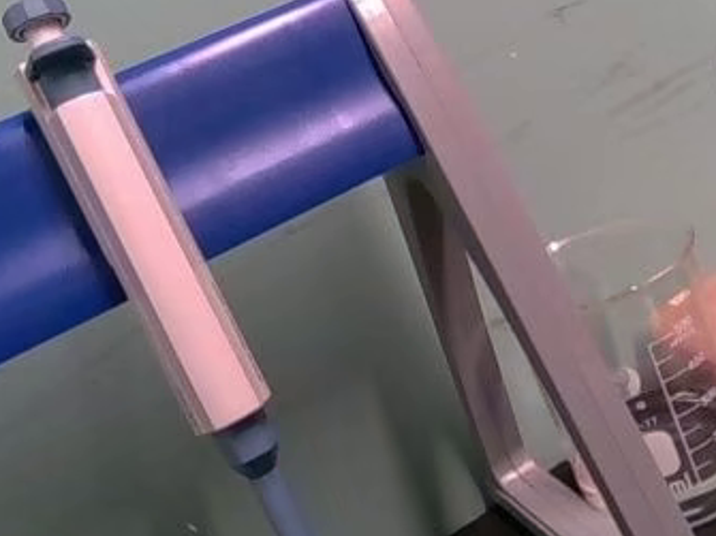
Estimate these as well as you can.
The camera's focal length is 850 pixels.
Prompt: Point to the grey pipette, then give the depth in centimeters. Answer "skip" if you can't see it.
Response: 146,261, 24 cm

